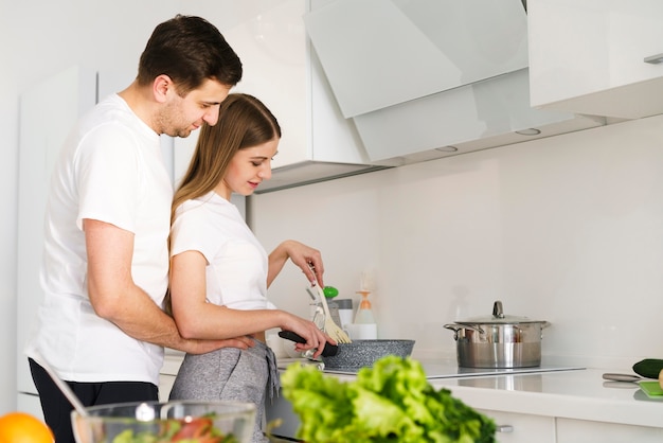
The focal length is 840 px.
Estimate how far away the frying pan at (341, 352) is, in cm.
204.1
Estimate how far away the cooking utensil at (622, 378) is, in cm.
168.7
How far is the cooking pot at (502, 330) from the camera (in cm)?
204.1
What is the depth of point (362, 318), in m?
2.607
